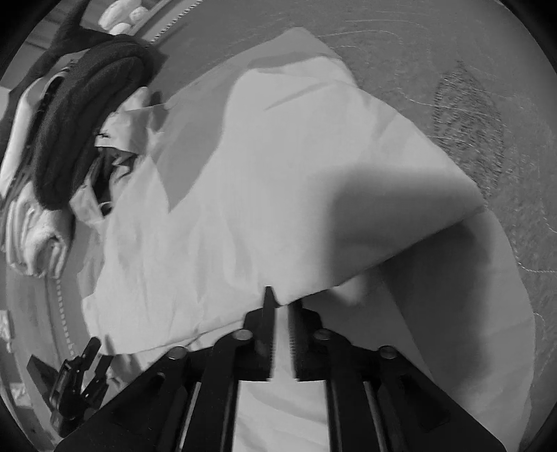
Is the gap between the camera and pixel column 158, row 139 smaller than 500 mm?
yes
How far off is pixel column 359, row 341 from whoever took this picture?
113 mm
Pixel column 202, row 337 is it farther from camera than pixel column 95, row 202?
no
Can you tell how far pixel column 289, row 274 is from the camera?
110 mm
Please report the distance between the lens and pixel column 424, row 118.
118 mm
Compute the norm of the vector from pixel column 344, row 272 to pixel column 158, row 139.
240 mm
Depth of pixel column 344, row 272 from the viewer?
102 mm
